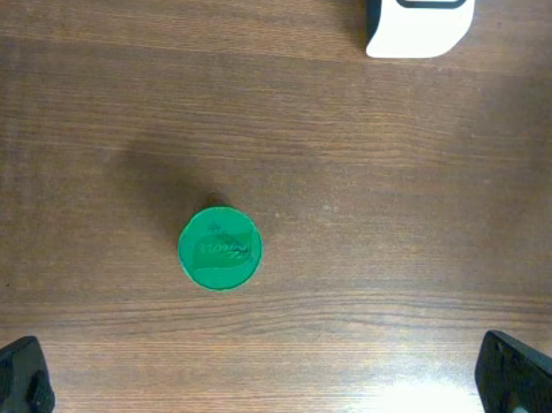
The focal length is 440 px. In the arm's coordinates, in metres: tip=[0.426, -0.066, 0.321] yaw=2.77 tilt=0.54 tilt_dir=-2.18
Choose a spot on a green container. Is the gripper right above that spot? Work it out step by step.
Green container: at (220, 245)
Where the gripper would land: (219, 267)
Offset right in the image ~ 0.001 m
Offset up in the image ~ 0.017 m
Image right, in the arm's axes = (cos(yaw), sin(yaw)) = (cos(2.77), sin(2.77)) = (-0.932, 0.363)
Image up, in the arm's axes = (-sin(yaw), cos(yaw)) = (-0.363, -0.932)
Move = offset right * image right + offset up * image up = 0.001 * (-0.932, 0.363) + 0.017 * (-0.363, -0.932) = (-0.007, -0.015) m
New position = tip + move = (0.426, -0.066) + (-0.007, -0.015) = (0.419, -0.081) m
Length of the move = sqrt((-0.007)**2 + (-0.015)**2) = 0.017 m
Lined up (within 0.02 m)? 0.017 < 0.02, so yes
